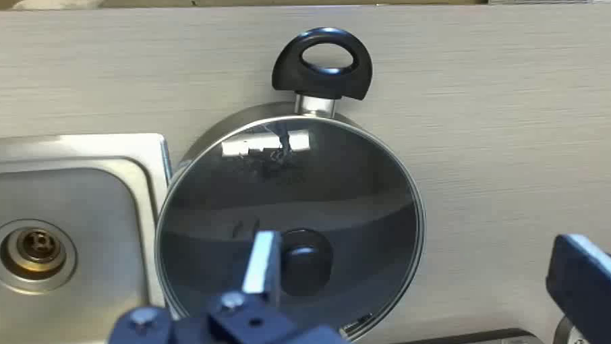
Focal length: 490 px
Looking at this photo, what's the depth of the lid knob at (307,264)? 447 millimeters
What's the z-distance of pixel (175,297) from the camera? 468 millimeters
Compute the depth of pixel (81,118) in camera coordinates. 509 millimeters
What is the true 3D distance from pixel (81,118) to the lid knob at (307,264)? 272 millimeters
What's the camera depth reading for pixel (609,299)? 125 millimeters
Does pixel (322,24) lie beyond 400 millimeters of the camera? Yes
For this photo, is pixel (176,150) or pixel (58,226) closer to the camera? Pixel (176,150)
